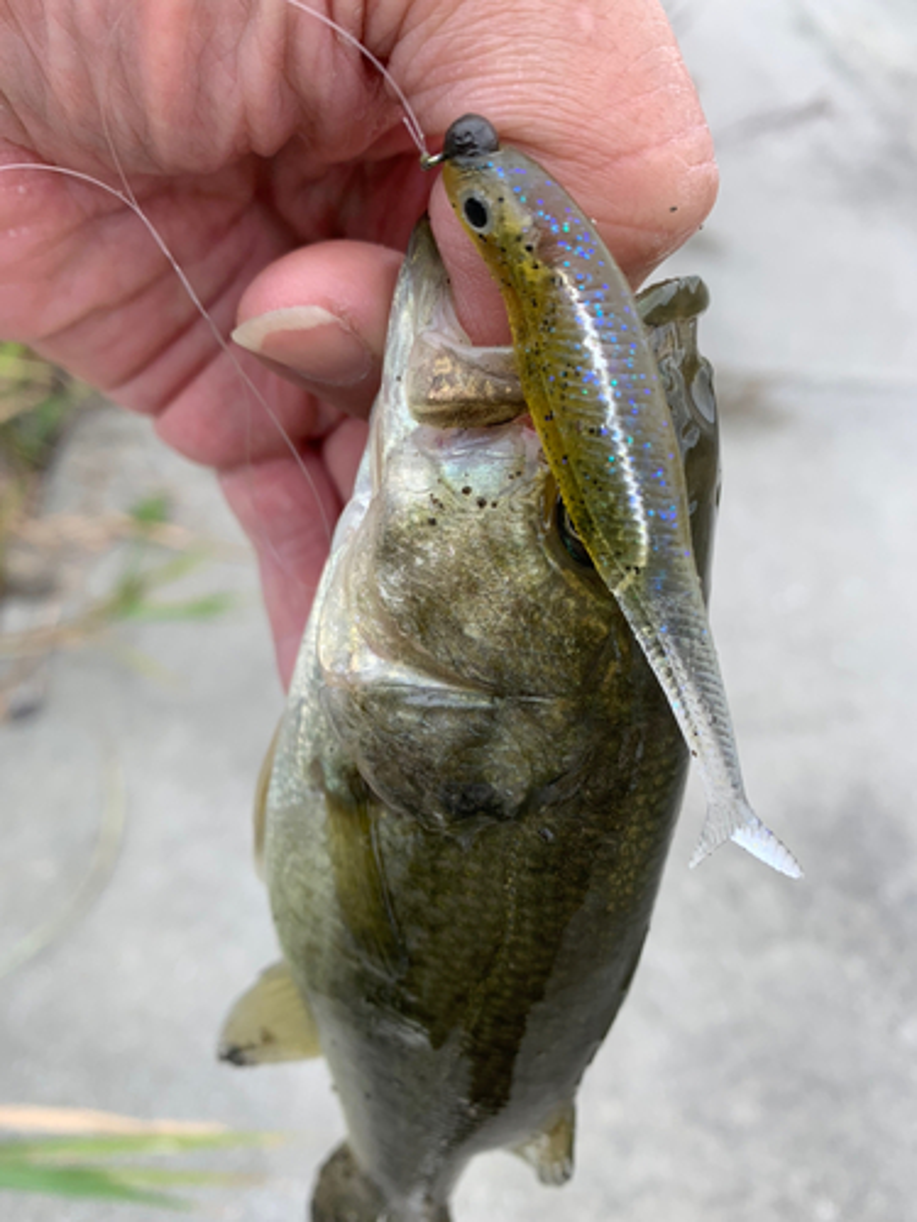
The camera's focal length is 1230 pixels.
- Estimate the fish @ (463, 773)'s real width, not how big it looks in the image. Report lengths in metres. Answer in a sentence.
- From the image, the width of the fish @ (463, 773) is estimated at 0.054 metres.
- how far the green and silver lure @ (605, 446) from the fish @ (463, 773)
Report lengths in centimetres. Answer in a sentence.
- The segment joining the green and silver lure @ (605, 446) and the fish @ (463, 773) has a length of 5.0 centimetres.
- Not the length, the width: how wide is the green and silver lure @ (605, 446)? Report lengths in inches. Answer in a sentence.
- Width-wise, the green and silver lure @ (605, 446) comes in at 0.5 inches.
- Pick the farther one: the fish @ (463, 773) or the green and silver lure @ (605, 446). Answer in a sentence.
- In terms of distance to the camera, between the fish @ (463, 773) and the green and silver lure @ (605, 446) the larger belongs to the fish.
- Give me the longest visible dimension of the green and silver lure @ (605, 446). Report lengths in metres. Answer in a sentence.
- The actual length of the green and silver lure @ (605, 446) is close to 0.087 metres.
